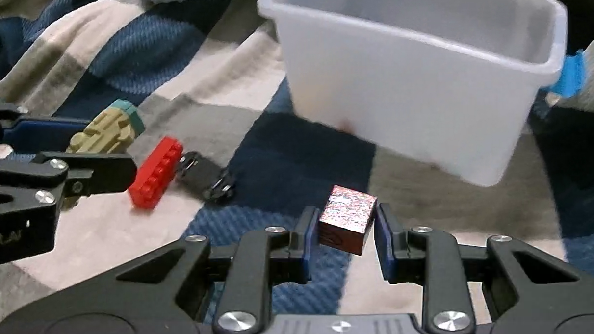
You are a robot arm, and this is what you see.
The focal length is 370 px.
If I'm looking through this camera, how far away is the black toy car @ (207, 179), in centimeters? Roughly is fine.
30 centimeters
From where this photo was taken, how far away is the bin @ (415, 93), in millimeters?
299 millimeters
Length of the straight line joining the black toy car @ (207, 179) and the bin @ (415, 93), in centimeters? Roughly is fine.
19 centimeters
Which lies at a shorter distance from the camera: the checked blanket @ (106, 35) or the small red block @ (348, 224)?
the small red block
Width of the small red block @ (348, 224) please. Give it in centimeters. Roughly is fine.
2 centimeters
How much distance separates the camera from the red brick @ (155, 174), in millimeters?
292 millimeters
